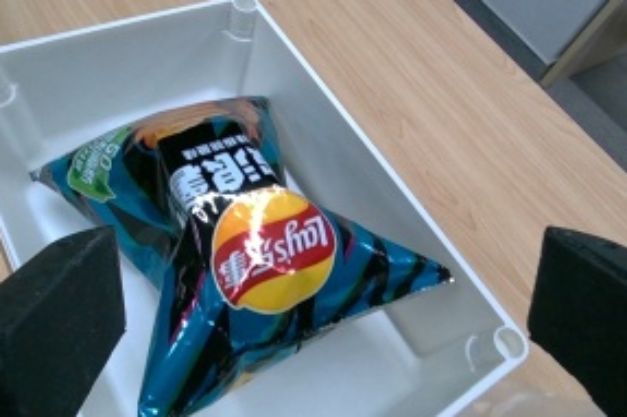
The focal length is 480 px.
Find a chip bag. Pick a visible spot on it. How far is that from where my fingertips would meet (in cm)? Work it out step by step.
Where the fingertips would meet: pixel (322, 252), depth: about 11.2 cm
Chip bag: pixel (265, 267), depth: about 20.5 cm
Forward = object depth - fingertip depth = 20.5 - 11.2 = 9.3 cm
Right of the fingertips: about -1.7 cm
Down from the fingertips: about 1.3 cm
Straight-line distance = sqrt(forward^2 + right^2 + down^2) = sqrt(9.3^2 + (-1.7)^2 + 1.3^2) = 9.5 cm
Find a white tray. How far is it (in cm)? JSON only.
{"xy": [333, 415], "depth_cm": 28.0}
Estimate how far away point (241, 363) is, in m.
0.213
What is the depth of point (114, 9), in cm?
41.2
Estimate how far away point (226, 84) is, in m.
0.379
